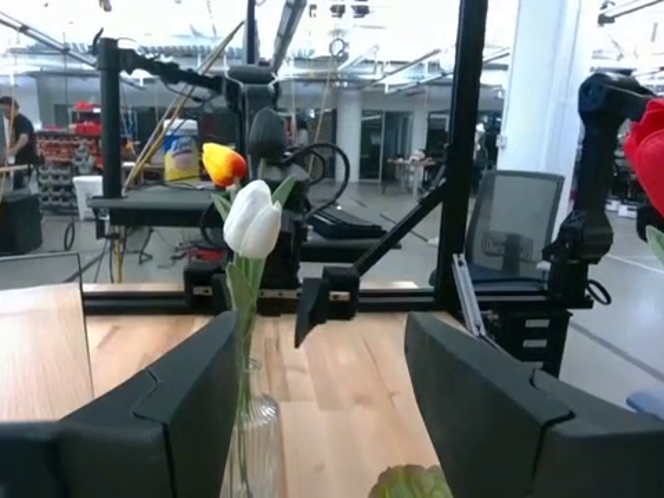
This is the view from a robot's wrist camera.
Input: Camera frame question: should the TCP go up or down to point at the vase?
(1) up
(2) down
Output: (2)
